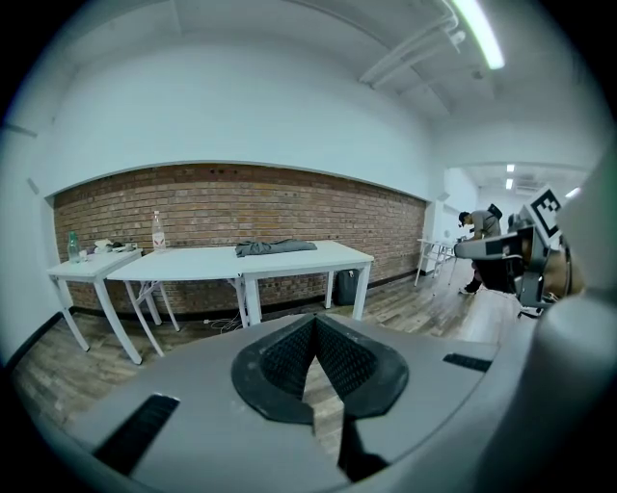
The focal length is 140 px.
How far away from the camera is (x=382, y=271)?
6.672 ft

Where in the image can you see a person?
[478, 230]

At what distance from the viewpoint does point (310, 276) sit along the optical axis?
1555mm

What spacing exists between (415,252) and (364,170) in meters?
1.887

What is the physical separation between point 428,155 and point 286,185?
8.417ft

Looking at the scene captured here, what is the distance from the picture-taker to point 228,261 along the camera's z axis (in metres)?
0.750

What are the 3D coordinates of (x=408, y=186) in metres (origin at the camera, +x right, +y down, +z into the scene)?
(1.355, -0.828, 1.758)

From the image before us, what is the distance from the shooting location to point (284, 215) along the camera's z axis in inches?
51.55

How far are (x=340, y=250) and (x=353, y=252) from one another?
99 millimetres

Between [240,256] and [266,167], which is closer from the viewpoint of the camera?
[240,256]

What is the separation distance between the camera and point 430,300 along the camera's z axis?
158.3 centimetres

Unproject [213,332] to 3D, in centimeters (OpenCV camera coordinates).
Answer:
(-88.4, 79.1, 103.9)

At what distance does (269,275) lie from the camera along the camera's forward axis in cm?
72.4

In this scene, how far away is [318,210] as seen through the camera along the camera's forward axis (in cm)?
143.7

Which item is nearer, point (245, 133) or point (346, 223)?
point (245, 133)

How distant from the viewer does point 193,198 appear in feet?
3.172

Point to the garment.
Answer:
[275, 246]

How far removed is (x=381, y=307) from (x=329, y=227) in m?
1.117

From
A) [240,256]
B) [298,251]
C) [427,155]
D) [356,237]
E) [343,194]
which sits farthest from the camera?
[427,155]
